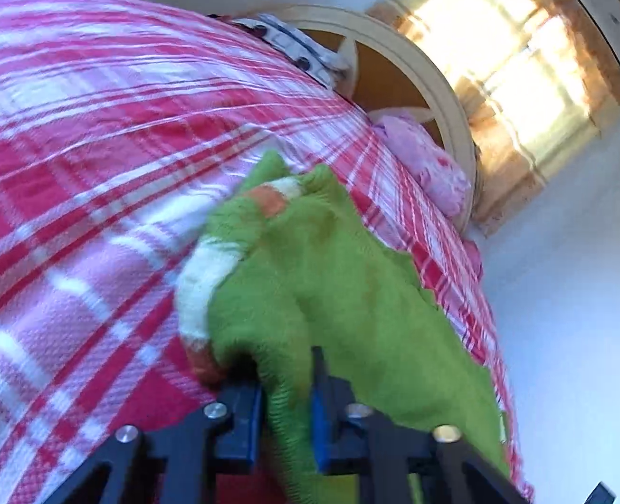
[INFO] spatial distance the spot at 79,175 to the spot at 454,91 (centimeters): 181.8
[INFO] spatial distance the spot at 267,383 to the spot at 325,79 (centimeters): 142.0
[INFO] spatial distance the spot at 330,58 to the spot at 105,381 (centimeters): 149.6
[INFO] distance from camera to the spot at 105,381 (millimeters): 74
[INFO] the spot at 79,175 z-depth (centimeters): 11.5
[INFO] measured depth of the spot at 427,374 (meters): 0.184
